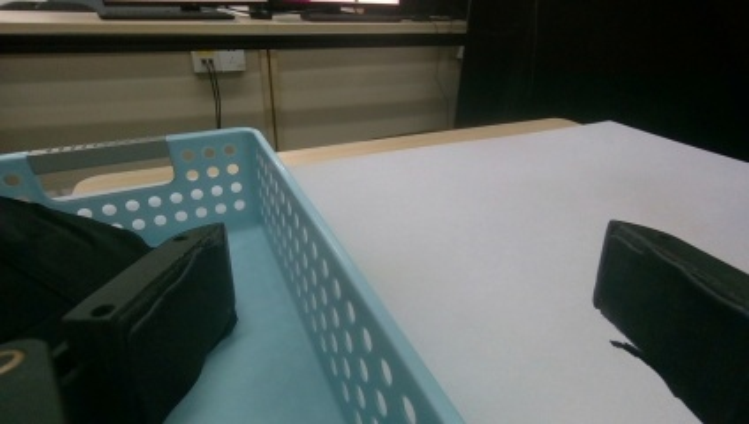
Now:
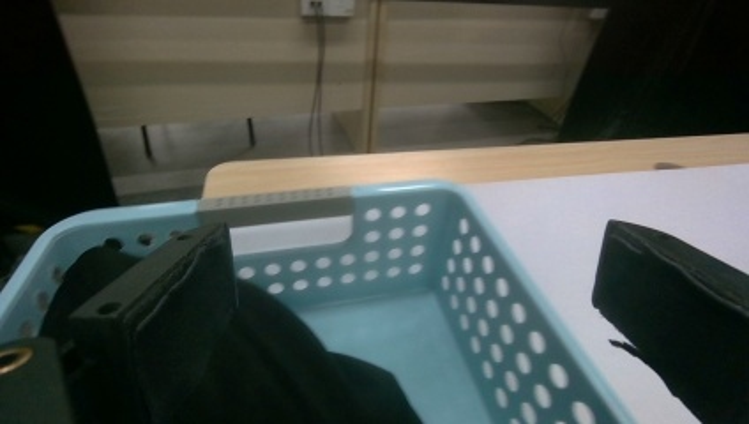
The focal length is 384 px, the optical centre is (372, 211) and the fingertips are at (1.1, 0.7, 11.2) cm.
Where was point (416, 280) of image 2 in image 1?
[243, 215]
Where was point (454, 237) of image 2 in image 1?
[258, 169]
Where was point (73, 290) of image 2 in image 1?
out of view
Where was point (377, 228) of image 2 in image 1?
[194, 168]
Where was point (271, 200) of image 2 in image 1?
[95, 145]
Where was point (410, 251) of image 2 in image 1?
[230, 188]
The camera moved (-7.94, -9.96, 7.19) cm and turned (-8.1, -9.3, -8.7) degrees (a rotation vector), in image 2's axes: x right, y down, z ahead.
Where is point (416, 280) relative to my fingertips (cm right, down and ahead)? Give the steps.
Match in image 1: (243, 215)
Lens distortion: small
With the camera's turn undone = (243, 215) rotated by (8.1, 9.3, 8.7) degrees = (313, 147)
Parallax in y = 147 - 280 = -133 px
Pixels from centre = 147 - 211 = -64 px
Depth = (focal length · move down - pixels from centre · move ahead) / parallax = (384 · (-9.96) - (-64) · 7.19) / (-133) = (-3824.64 - (-460.16)) / (-133) = -3364.48 / (-133) = 25.3 cm
Right of the camera = (x - centre x) · depth / focal length = (416 - 372) · 25.3 / 384 = 2.9 cm
Down from the camera = (y - centre y) · depth / focal length = (280 - 211) · 25.3 / 384 = 4.5 cm
Offset = (right, down, depth) - fingertips = (2.9, 4.5, 25.3) - (1.1, 0.7, 11.2) = (1.8, 3.8, 14.1) cm
If I closed now, would that point be between the fingertips? no
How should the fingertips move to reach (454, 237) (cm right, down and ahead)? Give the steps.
Match in image 1: (258, 169)
Lens distortion: small
With the camera's turn undone = (258, 169) rotated by (8.1, 9.3, 8.7) degrees = (333, 103)
Parallax in y = 103 - 237 = -134 px
Pixels from centre = 103 - 211 = -108 px
Depth = (focal length · move down - pixels from centre · move ahead) / parallax = (384 · (-9.96) - (-108) · 7.19) / (-134) = (-3824.64 - (-776.52)) / (-134) = -3048.12 / (-134) = 22.7 cm
Right of the camera = (x - centre x) · depth / focal length = (454 - 372) · 22.7 / 384 = 4.8 cm
Down from the camera = (y - centre y) · depth / focal length = (237 - 211) · 22.7 / 384 = 1.5 cm
Offset = (right, down, depth) - fingertips = (4.8, 1.5, 22.7) - (1.1, 0.7, 11.2) = (3.7, 0.8, 11.5) cm
If I closed now, would that point be between the fingertips? no
